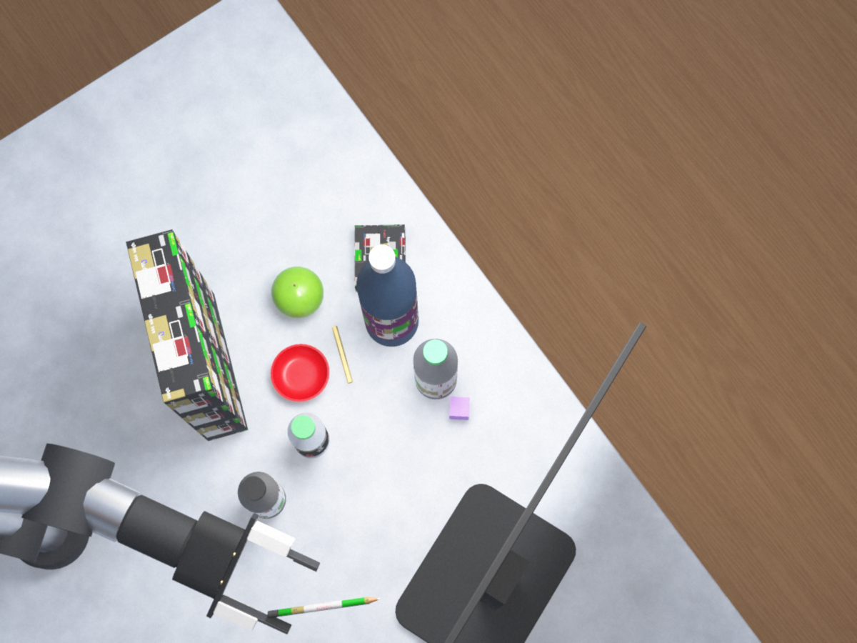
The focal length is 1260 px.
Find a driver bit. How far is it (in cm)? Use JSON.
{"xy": [342, 354], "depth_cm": 176.1}
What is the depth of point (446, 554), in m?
1.689
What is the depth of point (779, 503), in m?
2.505
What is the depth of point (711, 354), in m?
2.581
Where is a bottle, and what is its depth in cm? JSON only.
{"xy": [308, 435], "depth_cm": 162.4}
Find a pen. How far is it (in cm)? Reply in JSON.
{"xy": [321, 606], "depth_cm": 136.9}
